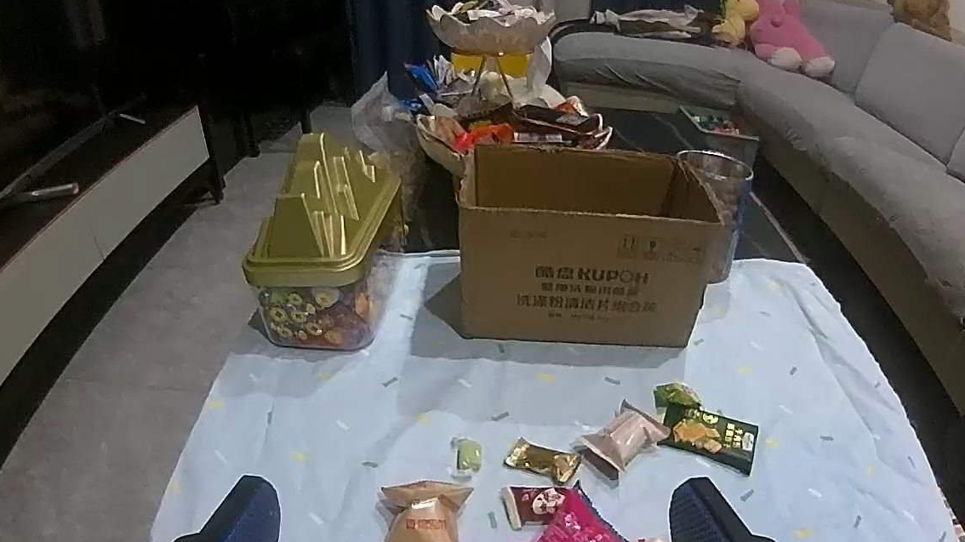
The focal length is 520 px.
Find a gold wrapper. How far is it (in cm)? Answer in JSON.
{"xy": [557, 464], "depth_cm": 39.8}
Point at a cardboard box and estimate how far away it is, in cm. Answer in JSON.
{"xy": [576, 246], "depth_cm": 43.9}
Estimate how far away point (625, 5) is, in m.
2.28
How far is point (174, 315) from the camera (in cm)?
123.6
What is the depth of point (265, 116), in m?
2.08
